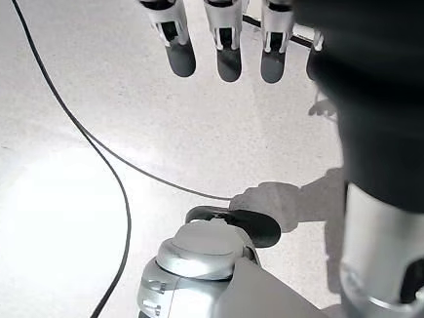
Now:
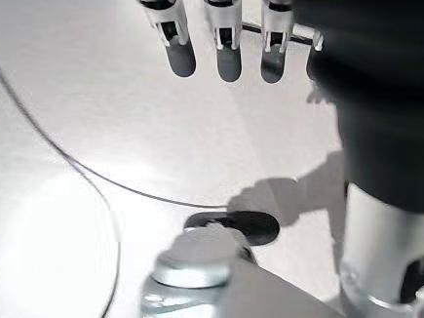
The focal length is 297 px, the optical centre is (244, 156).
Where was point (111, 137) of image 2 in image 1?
[129, 118]
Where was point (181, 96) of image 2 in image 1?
[203, 89]
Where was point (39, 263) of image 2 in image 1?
[40, 232]
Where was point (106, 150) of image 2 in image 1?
[123, 131]
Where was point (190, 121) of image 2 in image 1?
[208, 115]
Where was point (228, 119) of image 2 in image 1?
[245, 118]
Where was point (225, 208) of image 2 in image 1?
[230, 204]
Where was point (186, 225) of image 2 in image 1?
[192, 217]
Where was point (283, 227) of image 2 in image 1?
[284, 233]
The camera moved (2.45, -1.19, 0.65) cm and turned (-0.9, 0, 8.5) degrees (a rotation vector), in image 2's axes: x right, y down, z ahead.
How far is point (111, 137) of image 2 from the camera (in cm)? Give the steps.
Same point in image 1: (129, 118)
Lens distortion: small
Corrected for the turn = (129, 118) rotated by (0.9, 0, -8.5) degrees = (124, 131)
Parallax in x = 124 − 111 = 13 px
Pixels from centre = 124 − 244 = -120 px
Depth = (focal length × move right − pixels from centre × move ahead) / parallax = (297 × 2.45 − (-120) × 0.65) / 13 = (727.65 − (-78)) / 13 = 805.65 / 13 = 62.0 cm
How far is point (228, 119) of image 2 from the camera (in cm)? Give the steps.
Same point in image 1: (245, 118)
Lens distortion: small
Corrected for the turn = (245, 118) rotated by (0.9, 0, -8.5) degrees = (239, 114)
Parallax in x = 239 − 228 = 11 px
Pixels from centre = 239 − 244 = -5 px
Depth = (focal length × move right − pixels from centre × move ahead) / parallax = (297 × 2.45 − (-5) × 0.65) / 11 = (727.65 − (-3.25)) / 11 = 730.9 / 11 = 66.4 cm
